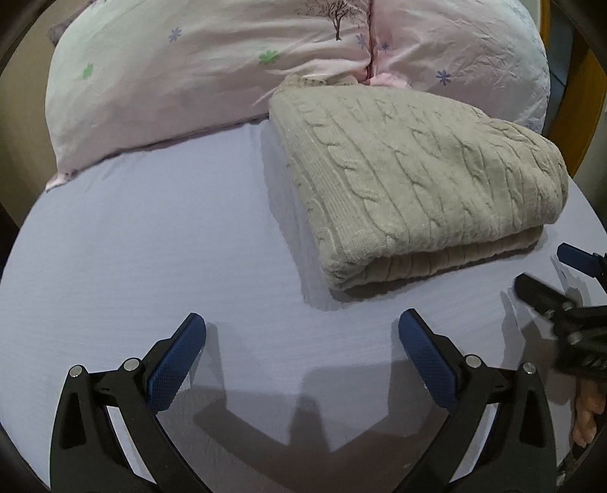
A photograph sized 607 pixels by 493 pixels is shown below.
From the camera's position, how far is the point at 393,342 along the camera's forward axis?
0.359ft

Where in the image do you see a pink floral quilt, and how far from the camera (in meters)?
(213, 65), 0.180 meters

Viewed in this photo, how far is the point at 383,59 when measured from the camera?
21.4cm

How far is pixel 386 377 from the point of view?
0.099m

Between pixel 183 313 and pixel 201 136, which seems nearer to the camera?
pixel 183 313

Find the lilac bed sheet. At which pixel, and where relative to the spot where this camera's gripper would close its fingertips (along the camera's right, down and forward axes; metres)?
(152, 243), offset (-0.113, -0.039, 0.022)

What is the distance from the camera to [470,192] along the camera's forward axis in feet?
0.353

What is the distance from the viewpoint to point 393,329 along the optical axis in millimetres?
114

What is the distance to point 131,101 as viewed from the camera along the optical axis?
0.573 feet

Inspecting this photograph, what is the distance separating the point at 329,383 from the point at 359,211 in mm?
83

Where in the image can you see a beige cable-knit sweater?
(414, 182)

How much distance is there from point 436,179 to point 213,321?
0.145 meters

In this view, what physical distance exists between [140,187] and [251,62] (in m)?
0.180

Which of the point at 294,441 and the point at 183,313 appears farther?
the point at 183,313

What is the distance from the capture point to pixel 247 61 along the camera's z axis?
0.618ft

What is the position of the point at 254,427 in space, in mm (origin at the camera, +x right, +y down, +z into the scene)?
(-23, 86, 87)

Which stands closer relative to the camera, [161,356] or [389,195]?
[161,356]

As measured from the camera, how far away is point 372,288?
0.420 ft

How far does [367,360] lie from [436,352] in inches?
1.61

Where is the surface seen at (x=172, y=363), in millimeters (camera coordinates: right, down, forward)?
(-52, 46, 75)
